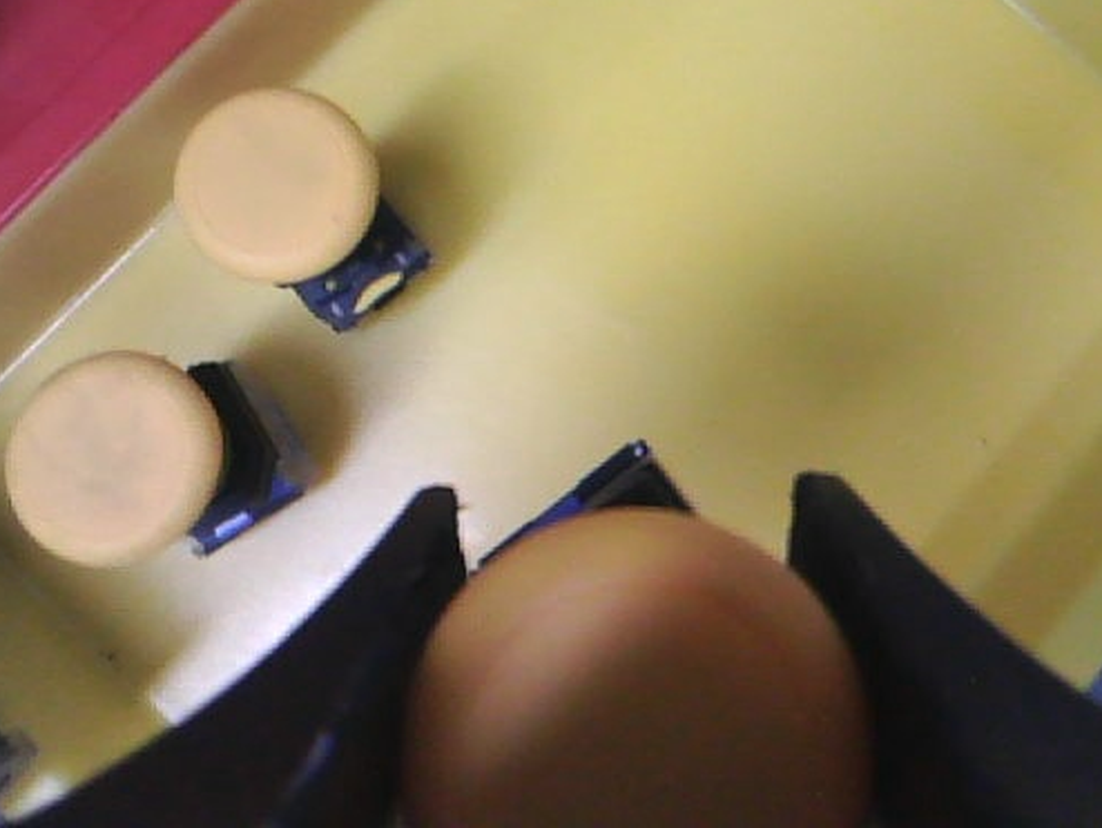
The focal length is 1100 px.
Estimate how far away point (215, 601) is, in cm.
27.3
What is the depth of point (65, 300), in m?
0.282
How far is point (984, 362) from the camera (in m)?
0.288
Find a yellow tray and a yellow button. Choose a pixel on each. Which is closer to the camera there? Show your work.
Yellow tray: pixel (815, 137), depth ≈ 29.8 cm
Yellow button: pixel (275, 181), depth ≈ 21.5 cm
Depths: 21.5 < 29.8
Closer to the camera: yellow button
